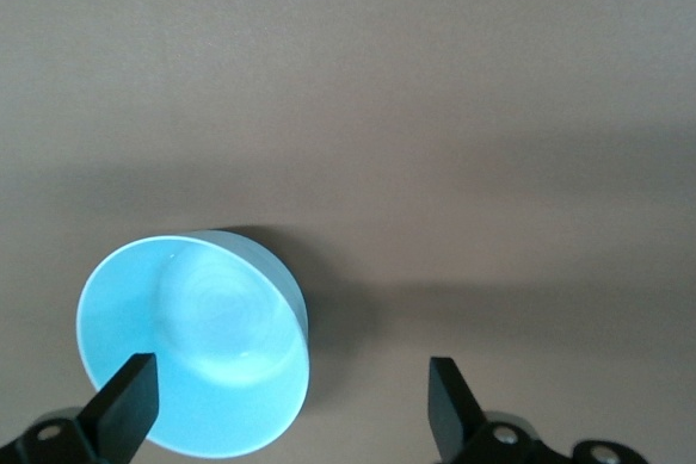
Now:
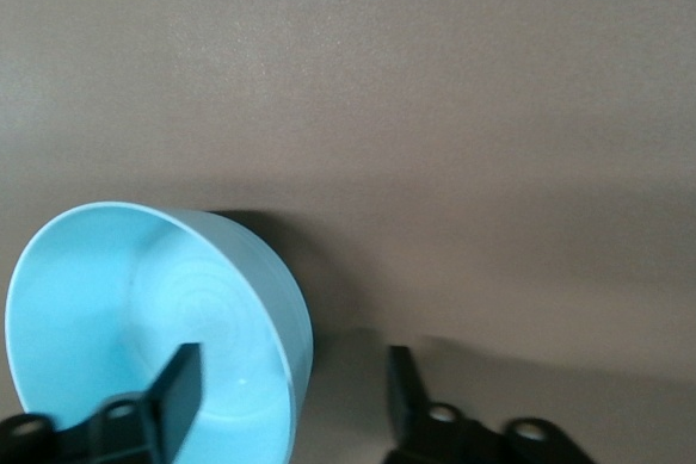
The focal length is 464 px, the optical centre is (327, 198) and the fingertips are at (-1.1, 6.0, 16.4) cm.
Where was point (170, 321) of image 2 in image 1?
[192, 313]
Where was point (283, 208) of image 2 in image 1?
[277, 222]
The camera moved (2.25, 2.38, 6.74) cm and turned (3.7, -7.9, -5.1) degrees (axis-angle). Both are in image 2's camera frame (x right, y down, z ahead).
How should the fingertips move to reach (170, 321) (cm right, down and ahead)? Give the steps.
Same point in image 1: (192, 313)
Lens distortion: small
With the camera's turn undone = (192, 313) rotated by (-3.7, 7.9, 5.1) degrees = (247, 332)
Disparity in x = 247 - 170 = 77 px
Pixels from centre = 247 - 327 = -80 px
Depth = (focal length · move right - pixels from centre · move ahead) / disparity = (464 · 2.25 - (-80) · 6.74) / 77 = (1044 - (-539.2)) / 77 = 1583.2 / 77 = 20.6 cm
Right of the camera = (x - centre x) · depth / focal length = (170 - 327) · 20.6 / 464 = -7.0 cm
Down from the camera = (y - centre y) · depth / focal length = (321 - 198) · 20.6 / 464 = 5.5 cm
Offset = (right, down, depth) - fingertips = (-7.0, 5.5, 20.6) - (-1.1, 6.0, 16.4) = (-5.9, -0.5, 4.2) cm
Between the fingers? no
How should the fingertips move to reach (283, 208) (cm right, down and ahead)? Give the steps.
Same point in image 1: (277, 222)
Lens distortion: small
With the camera's turn undone = (277, 222) rotated by (-3.7, 7.9, 5.1) degrees = (338, 250)
Disparity in x = 338 - 283 = 55 px
Pixels from centre = 338 - 327 = 11 px
Depth = (focal length · move right - pixels from centre · move ahead) / disparity = (464 · 2.25 - 11 · 6.74) / 55 = (1044 - 74.14) / 55 = 969.86 / 55 = 17.6 cm
Right of the camera = (x - centre x) · depth / focal length = (283 - 327) · 17.6 / 464 = -1.7 cm
Down from the camera = (y - centre y) · depth / focal length = (208 - 198) · 17.6 / 464 = 0.4 cm
Offset = (right, down, depth) - fingertips = (-1.7, 0.4, 17.6) - (-1.1, 6.0, 16.4) = (-0.6, -5.6, 1.2) cm
Between the fingers? no
